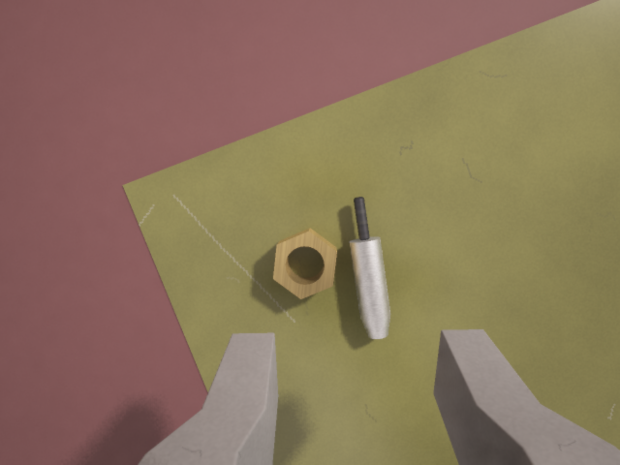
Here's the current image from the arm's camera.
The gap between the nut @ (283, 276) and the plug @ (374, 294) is 0.4 cm.
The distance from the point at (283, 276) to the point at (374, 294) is 3.0 cm.
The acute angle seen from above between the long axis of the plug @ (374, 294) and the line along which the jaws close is 82°.
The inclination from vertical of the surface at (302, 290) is 89°.
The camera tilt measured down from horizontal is 83°.
